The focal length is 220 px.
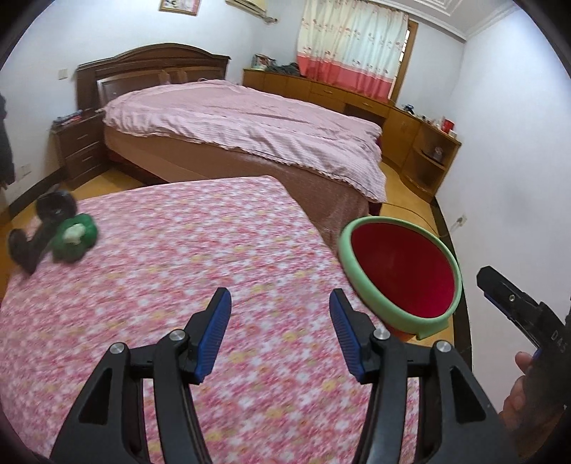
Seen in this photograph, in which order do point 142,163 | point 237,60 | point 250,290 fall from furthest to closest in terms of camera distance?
point 237,60 > point 142,163 > point 250,290

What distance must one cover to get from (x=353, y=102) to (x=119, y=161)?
9.164ft

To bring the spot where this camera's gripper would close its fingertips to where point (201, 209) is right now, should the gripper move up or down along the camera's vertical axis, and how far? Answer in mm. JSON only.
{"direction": "up", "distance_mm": 78}

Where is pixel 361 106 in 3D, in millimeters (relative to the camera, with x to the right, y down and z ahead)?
(1061, -1745, 2438)

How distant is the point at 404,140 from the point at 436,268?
262.8 cm

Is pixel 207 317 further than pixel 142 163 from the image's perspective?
No

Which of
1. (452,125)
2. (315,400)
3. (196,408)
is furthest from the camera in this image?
(452,125)

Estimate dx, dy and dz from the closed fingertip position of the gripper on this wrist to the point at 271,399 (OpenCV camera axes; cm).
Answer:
(-1.0, 11.6, 3.1)

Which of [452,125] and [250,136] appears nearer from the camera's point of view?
[250,136]

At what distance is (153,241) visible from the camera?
0.271m

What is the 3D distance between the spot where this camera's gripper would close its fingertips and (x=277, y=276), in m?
0.142

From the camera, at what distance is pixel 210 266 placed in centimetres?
26.2

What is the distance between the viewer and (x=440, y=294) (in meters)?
0.325

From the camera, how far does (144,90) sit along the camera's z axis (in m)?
1.332

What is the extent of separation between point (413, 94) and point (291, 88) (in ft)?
5.919

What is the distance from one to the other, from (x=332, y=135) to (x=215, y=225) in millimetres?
981

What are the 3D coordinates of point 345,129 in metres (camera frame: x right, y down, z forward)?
(0.413, -0.690, 1.263)

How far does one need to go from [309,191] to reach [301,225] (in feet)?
1.588

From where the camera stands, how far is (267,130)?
898 millimetres

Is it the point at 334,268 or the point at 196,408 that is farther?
the point at 334,268

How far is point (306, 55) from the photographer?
94.09 inches

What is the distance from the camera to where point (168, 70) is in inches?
61.59

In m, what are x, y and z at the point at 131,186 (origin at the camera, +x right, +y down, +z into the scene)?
(-1.053, -0.348, 1.239)

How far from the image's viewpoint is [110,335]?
16.2cm

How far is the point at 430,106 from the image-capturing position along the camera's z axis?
218.1 centimetres

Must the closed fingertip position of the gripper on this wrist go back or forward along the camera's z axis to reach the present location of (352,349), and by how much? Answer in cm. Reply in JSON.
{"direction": "back", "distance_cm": 5.3}

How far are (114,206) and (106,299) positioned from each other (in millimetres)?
194
